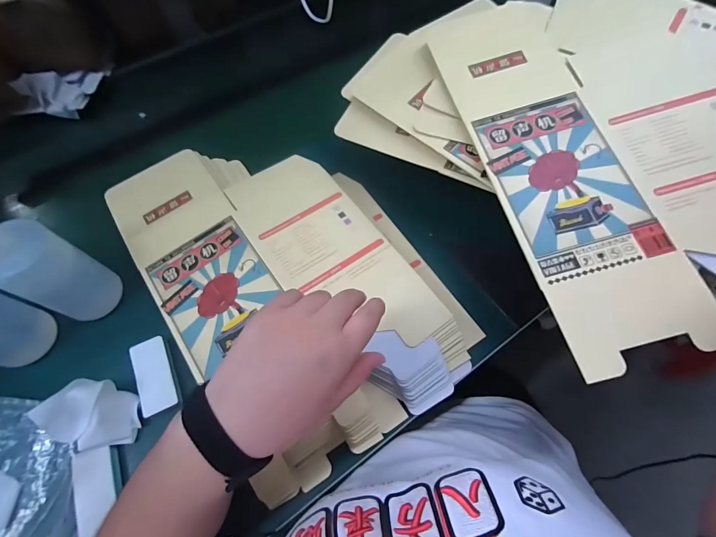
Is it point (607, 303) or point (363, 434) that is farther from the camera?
point (363, 434)

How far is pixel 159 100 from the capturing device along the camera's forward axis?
25.98 inches

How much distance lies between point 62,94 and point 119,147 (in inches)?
5.65

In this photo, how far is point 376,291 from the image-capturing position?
43.3 centimetres

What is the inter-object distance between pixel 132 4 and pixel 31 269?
0.54m

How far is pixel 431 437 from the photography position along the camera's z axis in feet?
1.32

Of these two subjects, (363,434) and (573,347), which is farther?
(363,434)

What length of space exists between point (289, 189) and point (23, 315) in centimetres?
35.2

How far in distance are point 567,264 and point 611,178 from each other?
119mm

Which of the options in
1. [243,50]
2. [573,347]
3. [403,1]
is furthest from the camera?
[403,1]

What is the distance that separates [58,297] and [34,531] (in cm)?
24.0

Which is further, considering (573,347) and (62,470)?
(62,470)

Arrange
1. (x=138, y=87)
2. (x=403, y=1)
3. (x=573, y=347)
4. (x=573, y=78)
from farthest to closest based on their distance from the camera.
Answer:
(x=403, y=1), (x=138, y=87), (x=573, y=78), (x=573, y=347)

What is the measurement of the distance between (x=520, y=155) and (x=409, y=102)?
0.17 m

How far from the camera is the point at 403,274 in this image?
44.5cm

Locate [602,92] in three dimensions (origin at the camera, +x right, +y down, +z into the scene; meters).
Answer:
(0.287, -0.208, 0.412)

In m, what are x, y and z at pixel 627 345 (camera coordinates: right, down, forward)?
(0.248, 0.071, 0.322)

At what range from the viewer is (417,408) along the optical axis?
417 mm

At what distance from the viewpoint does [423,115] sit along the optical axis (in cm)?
45.8

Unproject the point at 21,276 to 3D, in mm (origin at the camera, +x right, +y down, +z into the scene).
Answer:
(-344, 8, 353)

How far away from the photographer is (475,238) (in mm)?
510

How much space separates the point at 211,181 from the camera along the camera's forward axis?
19.89 inches

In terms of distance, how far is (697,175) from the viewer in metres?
0.36
